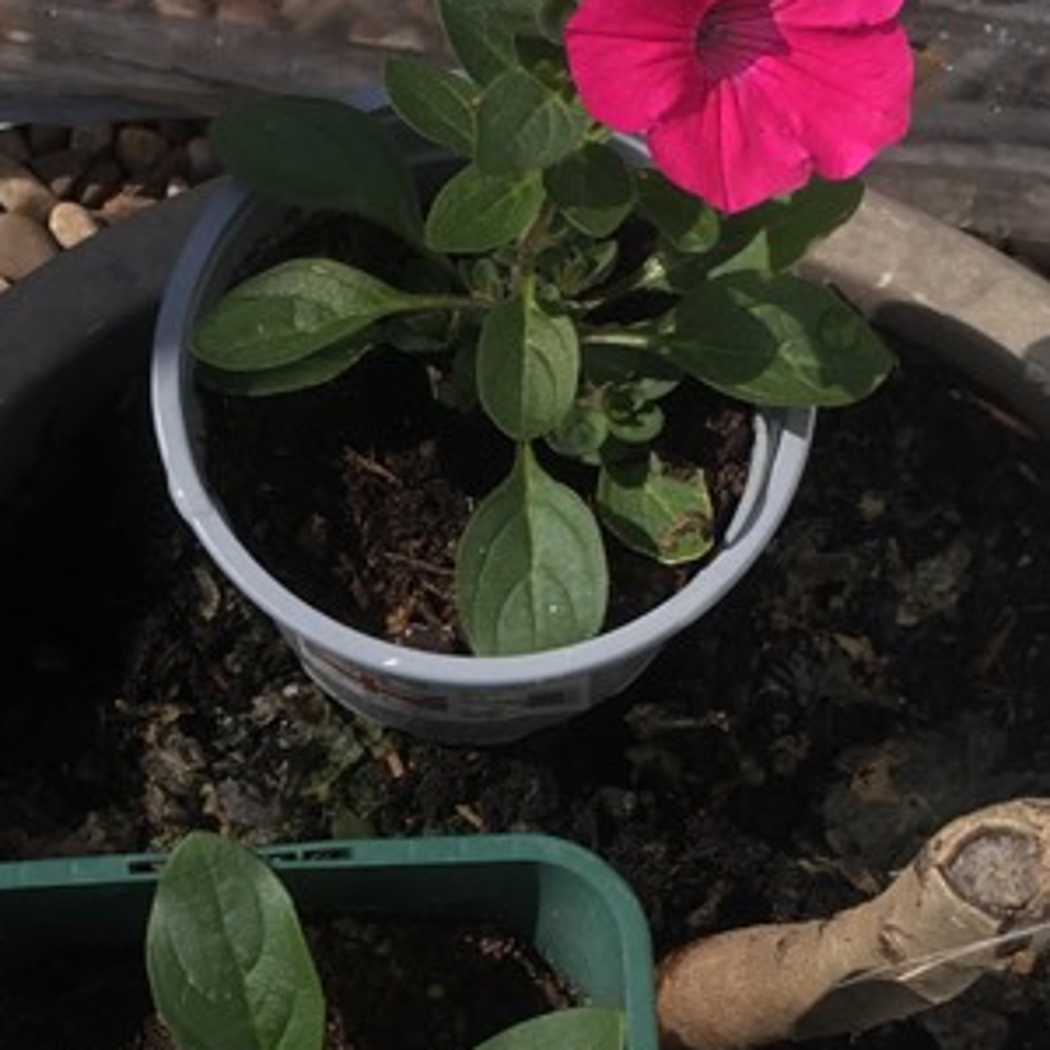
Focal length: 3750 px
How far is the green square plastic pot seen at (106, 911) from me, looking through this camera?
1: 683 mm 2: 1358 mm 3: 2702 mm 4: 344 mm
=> 1
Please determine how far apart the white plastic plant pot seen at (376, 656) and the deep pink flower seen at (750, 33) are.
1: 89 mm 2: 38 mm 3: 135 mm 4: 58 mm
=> 3
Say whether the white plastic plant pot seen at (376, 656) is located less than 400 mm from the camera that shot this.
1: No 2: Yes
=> 1
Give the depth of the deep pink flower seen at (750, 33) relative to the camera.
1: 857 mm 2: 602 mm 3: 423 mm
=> 2
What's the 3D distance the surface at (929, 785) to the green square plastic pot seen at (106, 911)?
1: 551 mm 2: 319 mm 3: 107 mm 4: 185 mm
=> 4
